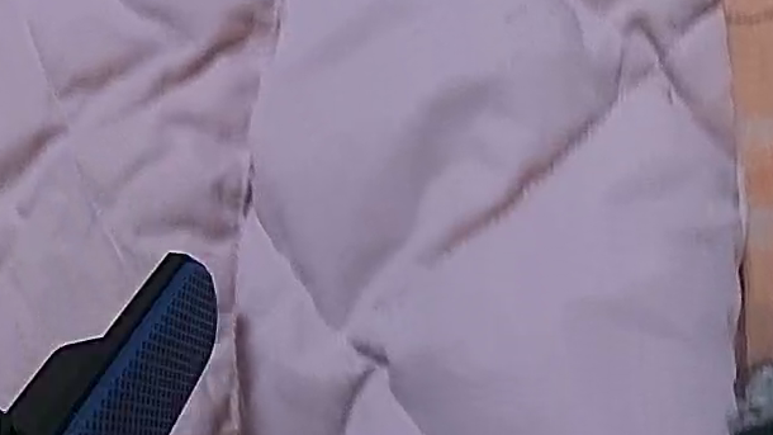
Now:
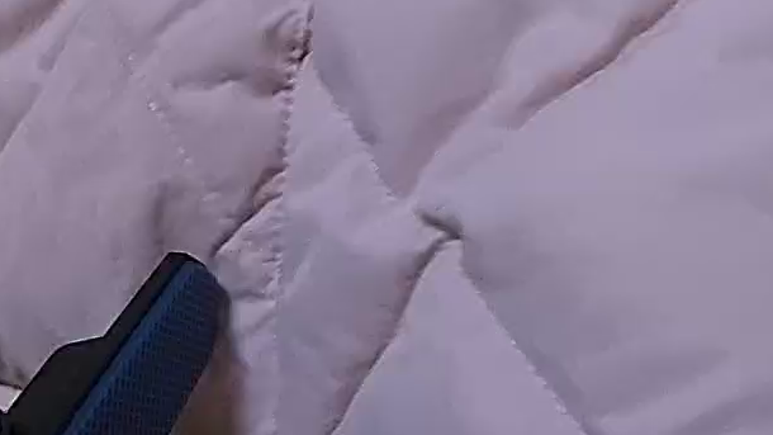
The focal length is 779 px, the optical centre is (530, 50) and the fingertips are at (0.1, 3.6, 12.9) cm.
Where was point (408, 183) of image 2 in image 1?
[342, 316]
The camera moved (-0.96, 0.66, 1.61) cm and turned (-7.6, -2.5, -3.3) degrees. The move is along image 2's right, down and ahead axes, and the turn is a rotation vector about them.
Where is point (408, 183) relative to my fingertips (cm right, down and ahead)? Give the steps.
Same point in image 1: (342, 316)
Lens distortion: too large to triangulate
Depth by eye ≈ 10.4 cm
Right of the camera = (x - centre x) · depth / focal length = (408 - 530) · 10.4 / 779 = -1.6 cm
Down from the camera = (y - centre y) · depth / focal length = (183 - 50) · 10.4 / 779 = 1.8 cm
Offset = (right, down, depth) - fingertips = (-1.6, 1.8, 10.4) - (0.1, 3.6, 12.9) = (-1.7, -1.8, -2.5) cm
Between the fingers? no
